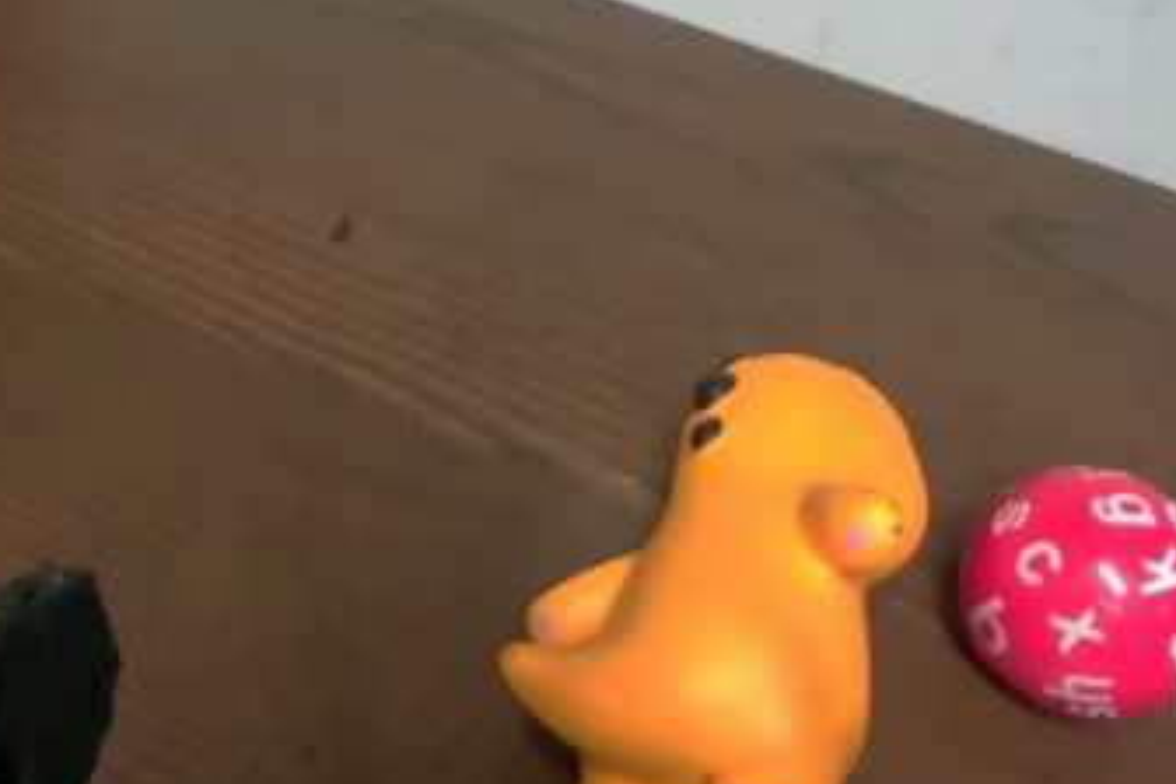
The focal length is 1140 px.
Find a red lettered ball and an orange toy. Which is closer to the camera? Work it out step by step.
Red lettered ball: at (1086, 575), depth ~ 28.1 cm
Orange toy: at (698, 663), depth ~ 22.1 cm
Comparison: 22.1 < 28.1
Closer: orange toy
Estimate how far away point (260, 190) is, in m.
0.418
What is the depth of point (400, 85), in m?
0.504
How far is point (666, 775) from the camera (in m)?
0.221
